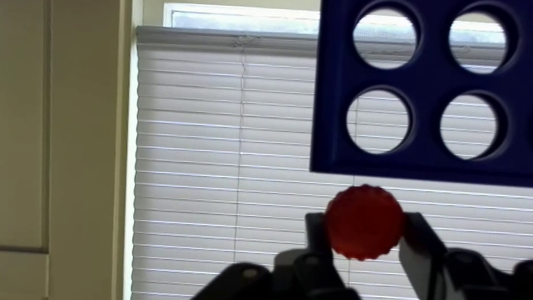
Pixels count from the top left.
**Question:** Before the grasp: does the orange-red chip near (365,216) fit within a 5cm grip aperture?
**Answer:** yes

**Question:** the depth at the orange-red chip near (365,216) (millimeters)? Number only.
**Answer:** 154

